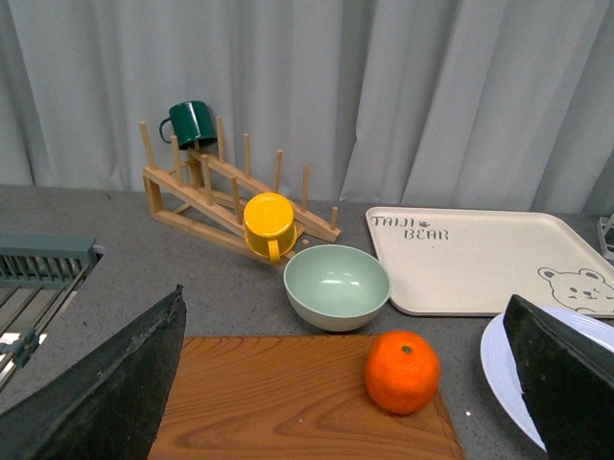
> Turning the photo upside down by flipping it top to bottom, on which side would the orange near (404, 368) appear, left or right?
right
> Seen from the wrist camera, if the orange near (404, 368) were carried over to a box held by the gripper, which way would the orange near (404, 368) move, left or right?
left
